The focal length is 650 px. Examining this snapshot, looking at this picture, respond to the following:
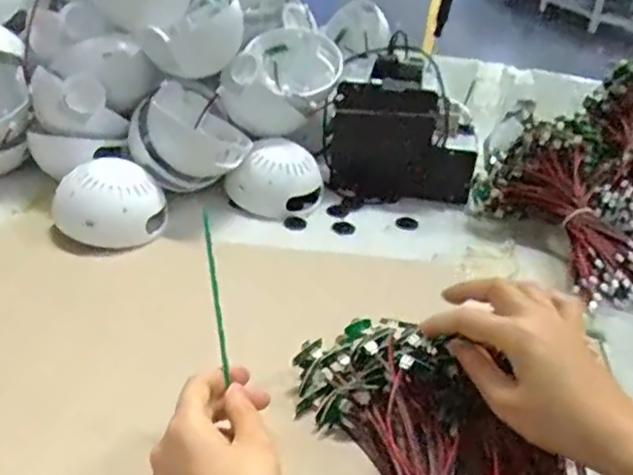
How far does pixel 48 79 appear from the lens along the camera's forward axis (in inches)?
26.84

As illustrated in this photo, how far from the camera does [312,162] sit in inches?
29.83

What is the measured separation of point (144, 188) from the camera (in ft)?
2.15

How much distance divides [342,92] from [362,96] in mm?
23

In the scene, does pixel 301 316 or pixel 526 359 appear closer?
pixel 526 359

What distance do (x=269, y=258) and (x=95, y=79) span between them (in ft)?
0.86

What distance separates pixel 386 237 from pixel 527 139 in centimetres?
19.4

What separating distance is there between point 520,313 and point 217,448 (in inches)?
8.38

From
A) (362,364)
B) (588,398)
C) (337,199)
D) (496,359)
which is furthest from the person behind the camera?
(337,199)

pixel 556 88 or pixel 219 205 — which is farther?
pixel 556 88

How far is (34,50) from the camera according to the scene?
0.70 metres

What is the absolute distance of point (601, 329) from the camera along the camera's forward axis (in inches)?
24.40

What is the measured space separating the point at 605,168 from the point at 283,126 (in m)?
0.39

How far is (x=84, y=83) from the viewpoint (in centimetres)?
68.5

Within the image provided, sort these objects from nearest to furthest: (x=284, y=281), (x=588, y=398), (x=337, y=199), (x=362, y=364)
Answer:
(x=588, y=398), (x=362, y=364), (x=284, y=281), (x=337, y=199)

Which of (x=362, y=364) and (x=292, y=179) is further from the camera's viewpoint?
(x=292, y=179)

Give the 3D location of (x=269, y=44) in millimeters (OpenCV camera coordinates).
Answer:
(-57, -239, 798)

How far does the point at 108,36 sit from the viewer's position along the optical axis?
26.68 inches

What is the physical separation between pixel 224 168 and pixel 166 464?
0.38 m

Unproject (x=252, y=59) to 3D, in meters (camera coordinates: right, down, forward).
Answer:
(-0.071, -0.197, 0.716)

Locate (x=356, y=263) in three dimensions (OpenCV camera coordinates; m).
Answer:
(0.042, 0.027, 0.682)

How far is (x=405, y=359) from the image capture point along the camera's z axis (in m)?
0.47

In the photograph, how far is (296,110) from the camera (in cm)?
74.2
